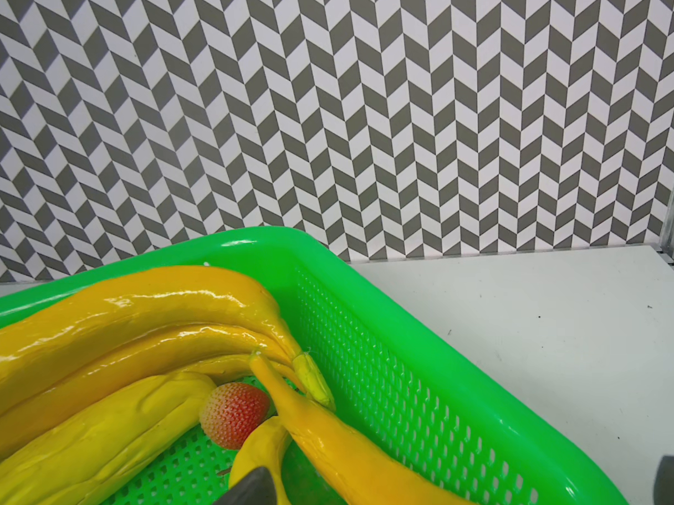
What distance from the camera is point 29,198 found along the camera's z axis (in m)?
0.591

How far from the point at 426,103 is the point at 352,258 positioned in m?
0.203

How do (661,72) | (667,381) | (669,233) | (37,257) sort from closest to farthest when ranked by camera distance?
(667,381) → (661,72) → (669,233) → (37,257)

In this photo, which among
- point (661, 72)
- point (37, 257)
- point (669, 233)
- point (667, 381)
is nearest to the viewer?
point (667, 381)

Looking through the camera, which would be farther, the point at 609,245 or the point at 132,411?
the point at 609,245

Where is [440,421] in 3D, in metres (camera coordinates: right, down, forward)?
(0.049, 0.077, 0.169)

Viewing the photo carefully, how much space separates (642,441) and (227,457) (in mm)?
275

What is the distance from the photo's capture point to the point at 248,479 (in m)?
0.093

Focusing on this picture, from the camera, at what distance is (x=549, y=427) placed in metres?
0.125

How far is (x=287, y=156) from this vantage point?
46.8 centimetres

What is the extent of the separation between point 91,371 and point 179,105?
0.977 ft

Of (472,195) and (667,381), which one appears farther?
(472,195)

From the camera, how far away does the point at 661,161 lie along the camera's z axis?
0.343m

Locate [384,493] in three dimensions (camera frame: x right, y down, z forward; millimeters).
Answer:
(22, 107, 170)

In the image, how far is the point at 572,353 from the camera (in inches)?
10.41

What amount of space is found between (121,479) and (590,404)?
0.303m

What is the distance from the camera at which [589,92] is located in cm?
34.4

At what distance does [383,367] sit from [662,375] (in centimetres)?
21.6

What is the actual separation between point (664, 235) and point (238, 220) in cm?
53.2

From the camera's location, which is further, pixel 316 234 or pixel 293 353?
pixel 316 234

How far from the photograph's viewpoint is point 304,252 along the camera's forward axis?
303 millimetres

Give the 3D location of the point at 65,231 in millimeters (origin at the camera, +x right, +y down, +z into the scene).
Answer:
(-323, -20, 599)

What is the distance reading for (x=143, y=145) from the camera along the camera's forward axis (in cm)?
51.1
